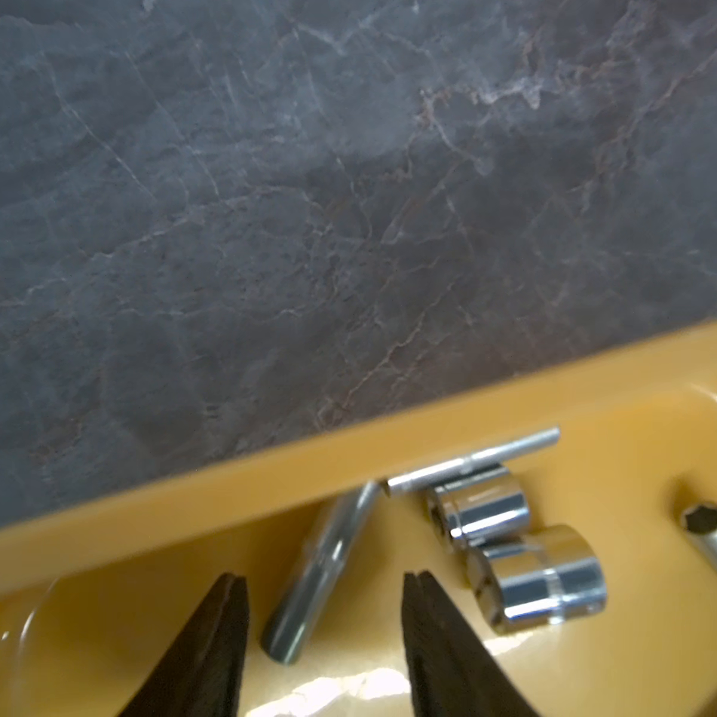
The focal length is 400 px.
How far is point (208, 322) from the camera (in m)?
0.107
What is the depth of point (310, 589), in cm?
9.4
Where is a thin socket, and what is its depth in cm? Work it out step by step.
Location: (444, 471)
Edge pixels: (384, 490), (560, 435)
Size in the image = sqrt((560 - 384)^2 + (490 - 435)^2) = 184 px
Physical size: about 4.7 cm
Depth = focal length * physical size / size in the image = 400 * 4.7 / 184 = 10.2 cm
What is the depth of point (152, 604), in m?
0.099
